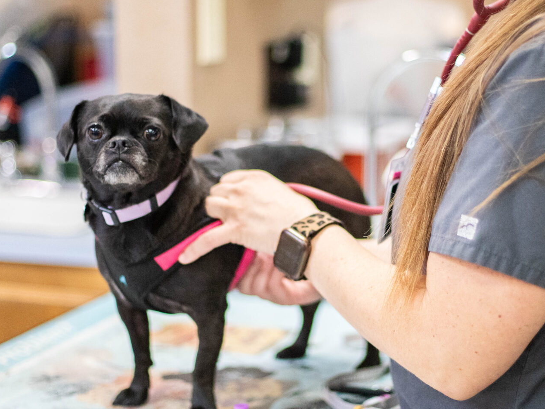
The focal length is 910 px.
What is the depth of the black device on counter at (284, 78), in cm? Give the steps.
Endpoints: (286, 37), (287, 108)
Actual span ≈ 20.8 cm
Span in the image = √((287 - 286)² + (108 - 37)²) = 71 px
Distance = focal length × actual span / span in the image = 910 × 20.8 / 71 = 266.6 cm
